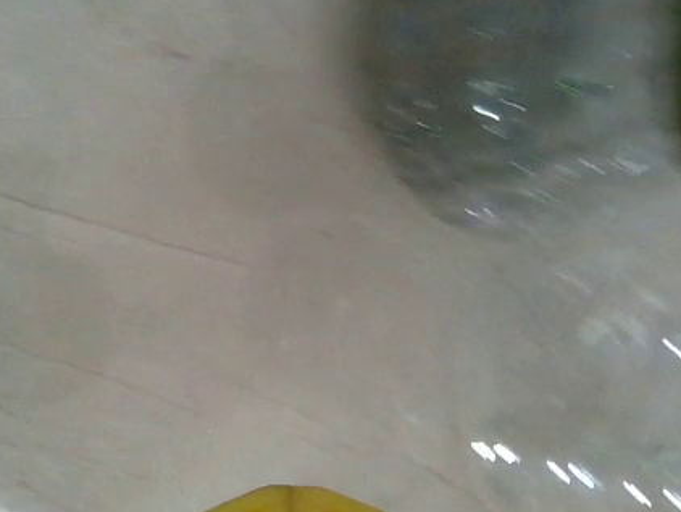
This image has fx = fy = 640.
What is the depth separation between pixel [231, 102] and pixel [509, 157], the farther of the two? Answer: 3.3 centimeters
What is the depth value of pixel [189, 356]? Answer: 17.4 centimeters
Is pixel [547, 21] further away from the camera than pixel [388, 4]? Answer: no
